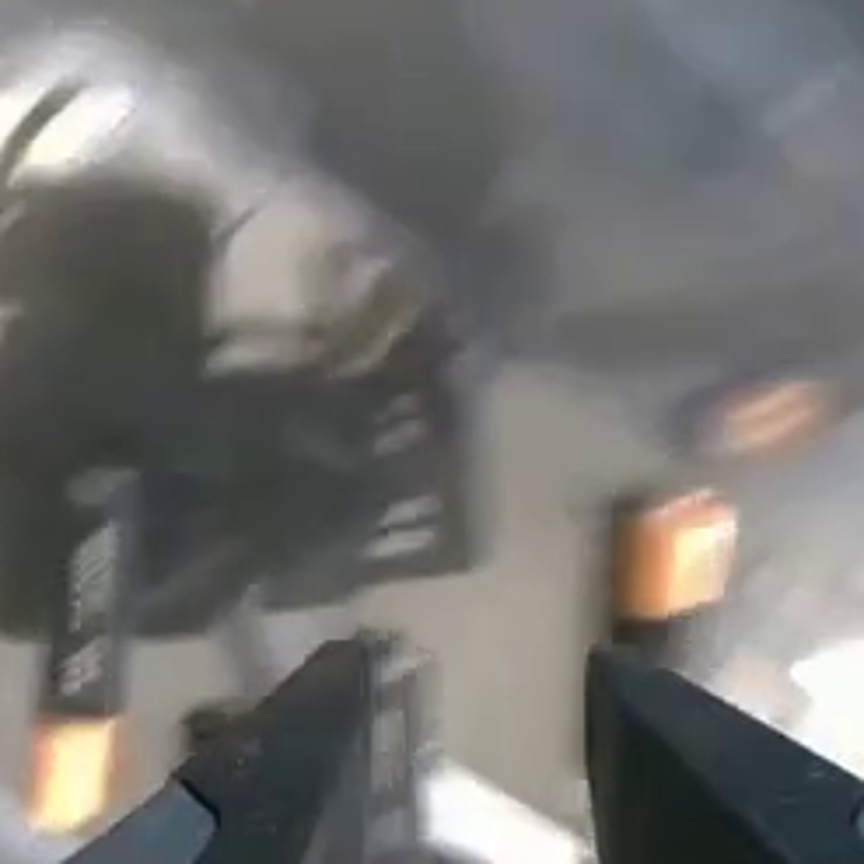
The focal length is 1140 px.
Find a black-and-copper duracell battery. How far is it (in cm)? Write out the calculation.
Position in the image: (89, 641)
Endpoints: (63, 829), (114, 469)
Apparent size = sqrt((114 - 63)**2 + (829 - 469)**2) = 364 px
Actual size ~ 5.1 cm
Depth = focal length * actual size / apparent size = 1140 * 5.1 / 364 = 16.0 cm
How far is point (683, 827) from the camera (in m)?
0.077
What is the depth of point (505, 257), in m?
0.158
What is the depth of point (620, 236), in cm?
16.1
